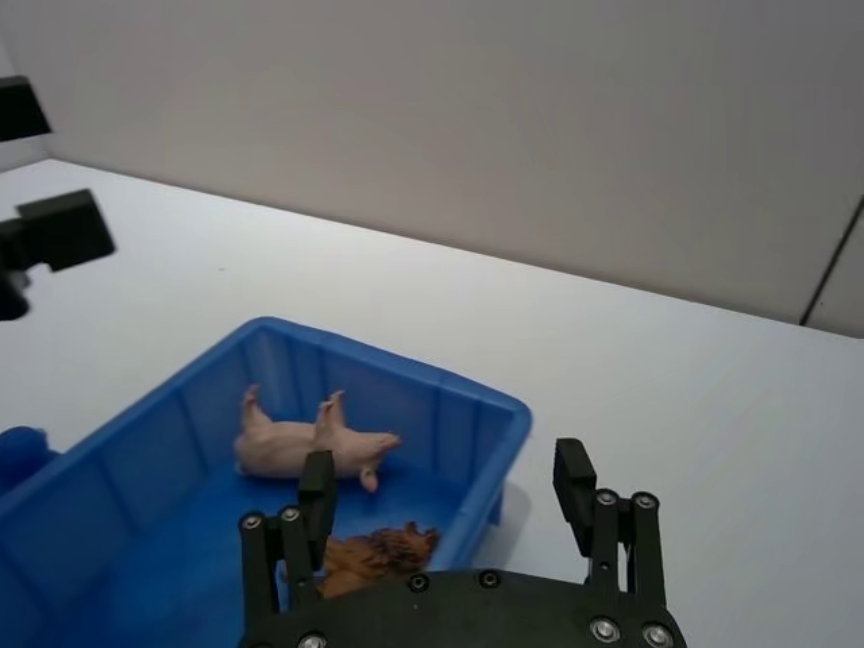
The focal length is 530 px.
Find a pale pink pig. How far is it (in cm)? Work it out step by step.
Position in the image: (272, 448)
Opposite edges: (243, 426), (394, 447)
Span in pixels = √((394 - 243)² + (447 - 426)²) = 152 px
True span ≈ 8.3 cm
Distance from the camera = focal length × true span / span in pixels = 530 × 8.3 / 152 = 28.9 cm
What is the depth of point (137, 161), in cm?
69.8
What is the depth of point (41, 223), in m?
0.140
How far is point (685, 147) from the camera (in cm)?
41.4
